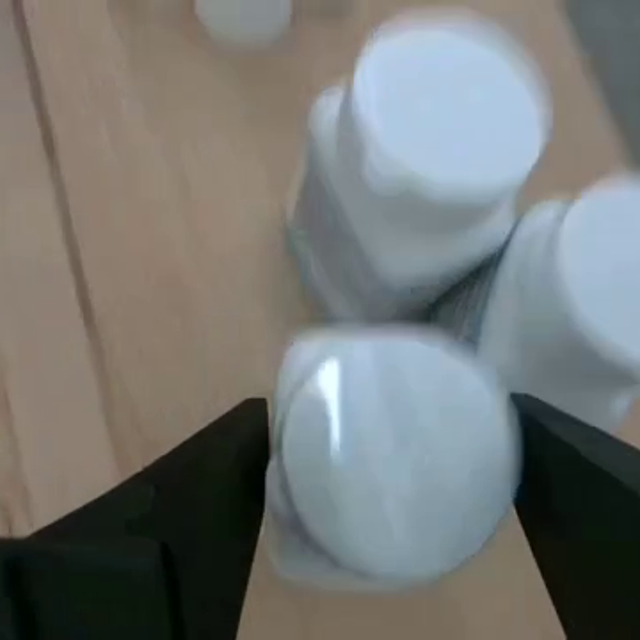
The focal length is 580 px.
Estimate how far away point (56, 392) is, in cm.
30.4
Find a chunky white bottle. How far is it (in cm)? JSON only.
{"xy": [393, 463], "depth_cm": 8.7}
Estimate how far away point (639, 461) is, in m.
0.076
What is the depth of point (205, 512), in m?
0.070
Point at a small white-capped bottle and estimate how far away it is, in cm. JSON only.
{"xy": [603, 310], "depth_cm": 11.2}
